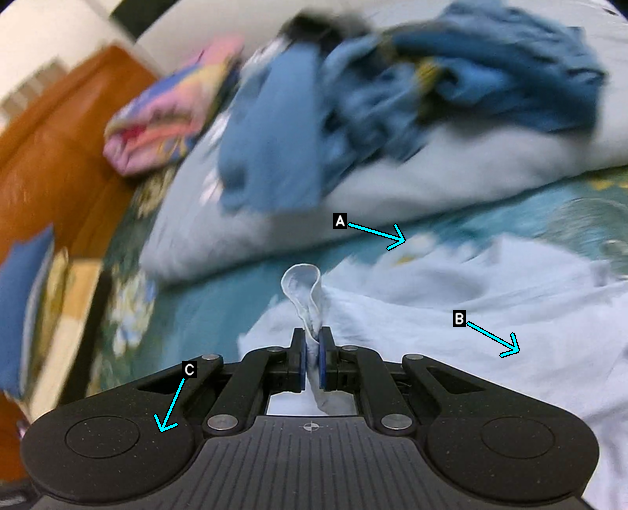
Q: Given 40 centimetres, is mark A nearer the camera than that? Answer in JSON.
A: {"estimate": true}
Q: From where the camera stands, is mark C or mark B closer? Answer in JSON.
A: {"estimate": "mark C"}
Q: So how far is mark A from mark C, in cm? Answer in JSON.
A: {"estimate_cm": 27.9}
